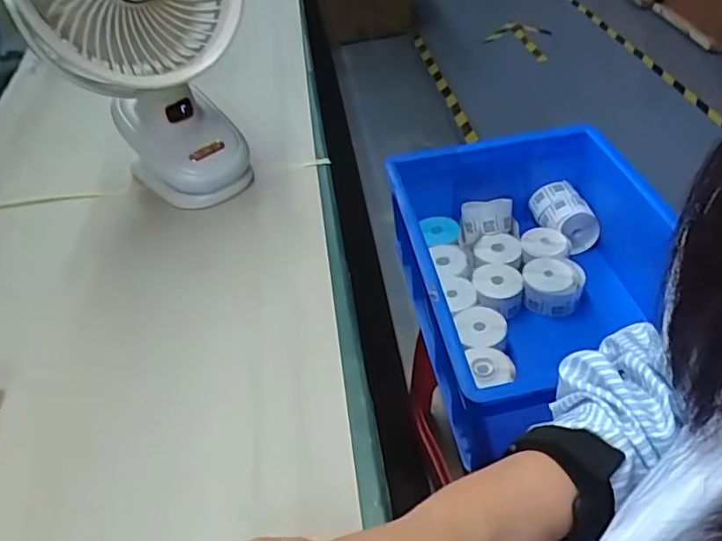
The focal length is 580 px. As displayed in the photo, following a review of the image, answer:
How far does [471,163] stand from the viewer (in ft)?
2.615

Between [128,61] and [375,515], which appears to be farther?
[128,61]

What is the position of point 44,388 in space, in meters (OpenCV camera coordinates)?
(-0.224, 0.084, 0.430)

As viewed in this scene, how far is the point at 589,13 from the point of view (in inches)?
97.48

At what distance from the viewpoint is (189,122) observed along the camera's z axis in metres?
0.533

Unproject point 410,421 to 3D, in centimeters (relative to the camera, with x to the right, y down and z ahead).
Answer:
(11.4, 34.7, 132.9)

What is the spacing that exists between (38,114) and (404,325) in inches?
43.54

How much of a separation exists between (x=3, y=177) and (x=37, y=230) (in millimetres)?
389

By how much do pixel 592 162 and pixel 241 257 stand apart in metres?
0.541

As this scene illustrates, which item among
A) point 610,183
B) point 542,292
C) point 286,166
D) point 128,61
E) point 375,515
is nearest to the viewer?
point 375,515

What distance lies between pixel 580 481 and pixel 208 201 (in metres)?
0.390

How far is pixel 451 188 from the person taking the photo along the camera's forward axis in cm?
82.0

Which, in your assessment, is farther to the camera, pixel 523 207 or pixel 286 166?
pixel 523 207

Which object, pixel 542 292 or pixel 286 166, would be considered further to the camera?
pixel 542 292

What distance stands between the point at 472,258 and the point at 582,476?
0.505 metres

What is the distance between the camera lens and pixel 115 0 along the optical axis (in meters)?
0.450

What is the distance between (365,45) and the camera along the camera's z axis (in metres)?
2.644

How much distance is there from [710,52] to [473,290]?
1.979 metres

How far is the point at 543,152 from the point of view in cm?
80.2

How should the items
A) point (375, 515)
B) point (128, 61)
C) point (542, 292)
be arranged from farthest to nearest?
point (542, 292) → point (128, 61) → point (375, 515)

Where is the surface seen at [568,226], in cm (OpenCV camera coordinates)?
(28.8, -6.1, 78.9)

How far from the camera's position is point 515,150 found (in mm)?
792

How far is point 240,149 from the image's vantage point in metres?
0.541
